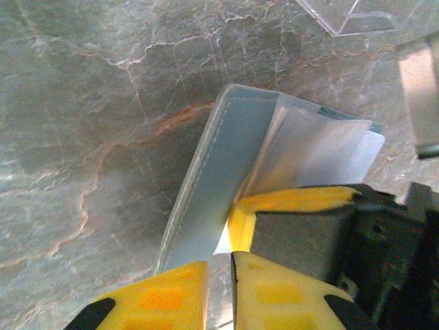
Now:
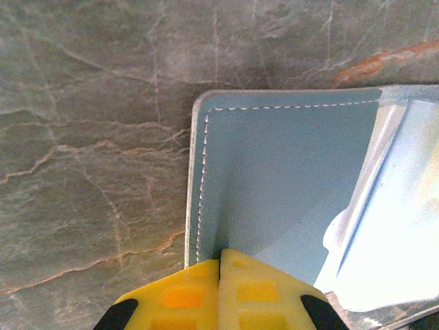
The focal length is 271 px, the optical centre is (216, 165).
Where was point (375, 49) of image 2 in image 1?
[184, 105]
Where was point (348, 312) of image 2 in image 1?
hidden
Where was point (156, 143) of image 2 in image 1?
[26, 185]
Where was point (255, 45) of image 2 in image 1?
[83, 118]
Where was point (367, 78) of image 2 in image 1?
[186, 123]
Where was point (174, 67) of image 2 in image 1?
[25, 140]
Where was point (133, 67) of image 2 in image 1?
out of view
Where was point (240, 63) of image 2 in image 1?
[75, 130]
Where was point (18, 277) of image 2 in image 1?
out of view
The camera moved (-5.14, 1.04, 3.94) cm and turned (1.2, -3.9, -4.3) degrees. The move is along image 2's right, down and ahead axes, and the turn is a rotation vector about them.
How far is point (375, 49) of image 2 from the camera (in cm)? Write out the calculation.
Match in image 1: (184, 105)
Lens distortion: small
Without the rotation = (184, 105) rotated by (-1.2, 3.9, 4.3) degrees = (207, 110)
Disparity in x = 207 - 375 = -168 px
Pixels from centre = 207 - 216 = -9 px
Depth = (focal length × move right - pixels from centre × move ahead) / disparity = (271 × (-5.14) - (-9) × 3.94) / (-168) = (-1392.94 - (-35.46)) / (-168) = -1357.48 / (-168) = 8.1 cm
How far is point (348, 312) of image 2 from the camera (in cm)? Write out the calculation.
Match in image 1: hidden, so can't triangulate
Depth by eye ≈ 16.7 cm
